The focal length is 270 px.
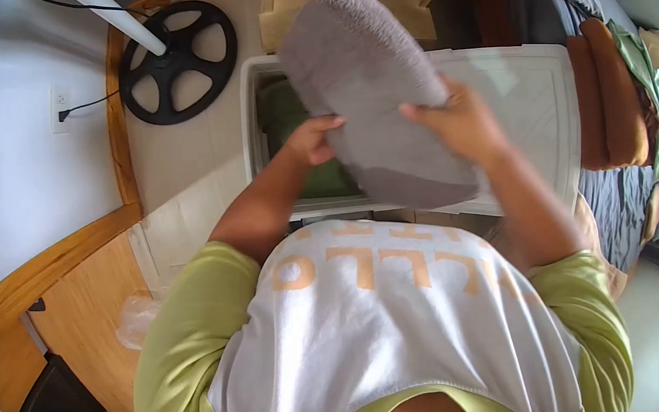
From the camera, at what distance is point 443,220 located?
2.607 feet

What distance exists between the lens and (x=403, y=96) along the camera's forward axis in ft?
0.793

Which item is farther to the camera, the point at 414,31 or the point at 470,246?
the point at 414,31

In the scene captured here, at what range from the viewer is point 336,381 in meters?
0.132

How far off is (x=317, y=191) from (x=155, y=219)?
1.794ft

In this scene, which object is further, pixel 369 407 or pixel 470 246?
pixel 470 246

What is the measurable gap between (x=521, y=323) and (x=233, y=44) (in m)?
0.878

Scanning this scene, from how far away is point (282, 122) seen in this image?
0.622 meters

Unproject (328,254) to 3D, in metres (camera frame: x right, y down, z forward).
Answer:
(-0.001, 0.040, 0.216)

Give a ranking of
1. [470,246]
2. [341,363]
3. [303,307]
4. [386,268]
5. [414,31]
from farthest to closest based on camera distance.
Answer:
[414,31], [470,246], [386,268], [303,307], [341,363]

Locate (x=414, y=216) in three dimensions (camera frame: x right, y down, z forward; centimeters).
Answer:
(29.0, 3.8, 87.9)

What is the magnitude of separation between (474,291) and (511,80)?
0.494 metres

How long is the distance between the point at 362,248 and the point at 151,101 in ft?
2.513

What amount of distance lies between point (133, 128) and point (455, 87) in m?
0.874

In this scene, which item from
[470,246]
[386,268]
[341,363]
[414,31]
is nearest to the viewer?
[341,363]

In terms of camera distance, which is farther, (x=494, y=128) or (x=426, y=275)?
(x=494, y=128)

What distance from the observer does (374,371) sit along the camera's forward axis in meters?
0.139

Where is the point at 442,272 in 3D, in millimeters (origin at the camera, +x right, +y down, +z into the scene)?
(91, 55, 198)

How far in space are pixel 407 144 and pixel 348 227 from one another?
0.414 feet

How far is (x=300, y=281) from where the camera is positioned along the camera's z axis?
0.196 metres

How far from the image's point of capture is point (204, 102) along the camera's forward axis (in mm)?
684

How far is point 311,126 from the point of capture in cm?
40.5

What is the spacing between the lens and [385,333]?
0.527ft
